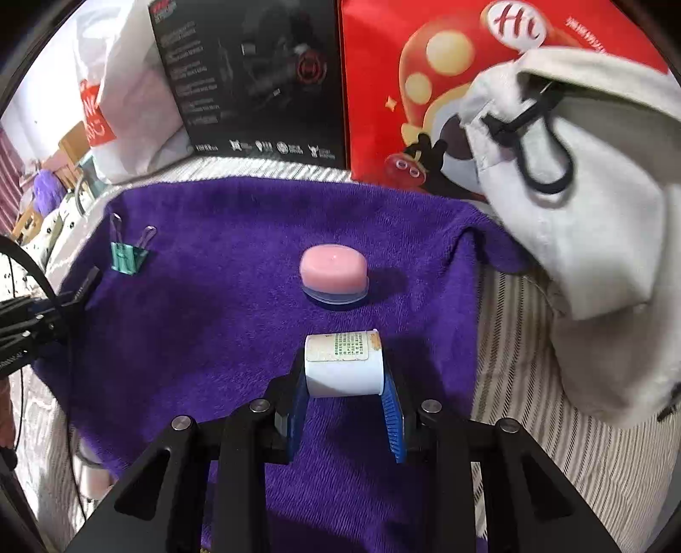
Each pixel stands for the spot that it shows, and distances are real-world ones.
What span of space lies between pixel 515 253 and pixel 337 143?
0.547ft

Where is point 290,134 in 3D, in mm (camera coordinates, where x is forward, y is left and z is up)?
(207, 51, 143)

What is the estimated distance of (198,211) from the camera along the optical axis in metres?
0.186

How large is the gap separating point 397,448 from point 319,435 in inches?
2.39

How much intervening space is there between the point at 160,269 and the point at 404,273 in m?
0.187

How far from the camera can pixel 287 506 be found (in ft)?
0.311

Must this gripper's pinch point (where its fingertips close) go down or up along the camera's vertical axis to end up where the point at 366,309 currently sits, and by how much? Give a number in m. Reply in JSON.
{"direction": "up", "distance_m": 0.025}

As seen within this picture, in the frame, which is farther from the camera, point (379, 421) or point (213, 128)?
point (213, 128)

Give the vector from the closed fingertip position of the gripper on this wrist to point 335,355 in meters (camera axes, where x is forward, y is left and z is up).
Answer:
(-0.027, 0.005, 0.010)

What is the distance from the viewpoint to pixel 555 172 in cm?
6.2

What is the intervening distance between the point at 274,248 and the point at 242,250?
0.97 inches

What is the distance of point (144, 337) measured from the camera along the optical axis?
14.4cm

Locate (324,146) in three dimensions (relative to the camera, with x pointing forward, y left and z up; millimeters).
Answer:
(208, 19, 127)

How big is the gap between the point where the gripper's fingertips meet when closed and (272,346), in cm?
4.4

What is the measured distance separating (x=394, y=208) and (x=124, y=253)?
222 millimetres

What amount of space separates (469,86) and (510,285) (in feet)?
0.433

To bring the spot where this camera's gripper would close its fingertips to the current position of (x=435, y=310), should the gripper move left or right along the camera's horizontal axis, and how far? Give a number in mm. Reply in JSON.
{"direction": "right", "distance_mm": 48}

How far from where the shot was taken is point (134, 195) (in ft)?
0.620

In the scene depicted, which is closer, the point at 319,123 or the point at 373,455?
the point at 373,455

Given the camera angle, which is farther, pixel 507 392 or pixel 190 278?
pixel 190 278

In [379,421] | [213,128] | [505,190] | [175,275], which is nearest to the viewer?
[505,190]

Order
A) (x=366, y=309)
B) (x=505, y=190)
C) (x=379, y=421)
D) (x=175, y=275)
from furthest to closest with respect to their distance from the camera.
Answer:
(x=175, y=275) → (x=366, y=309) → (x=379, y=421) → (x=505, y=190)

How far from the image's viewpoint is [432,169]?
0.544 feet

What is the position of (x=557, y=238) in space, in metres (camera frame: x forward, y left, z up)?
(0.071, -0.077, 0.019)

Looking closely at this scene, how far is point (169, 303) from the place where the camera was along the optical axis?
0.157 meters

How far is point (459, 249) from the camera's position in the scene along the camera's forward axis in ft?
0.430

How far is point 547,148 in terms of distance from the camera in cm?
6.2
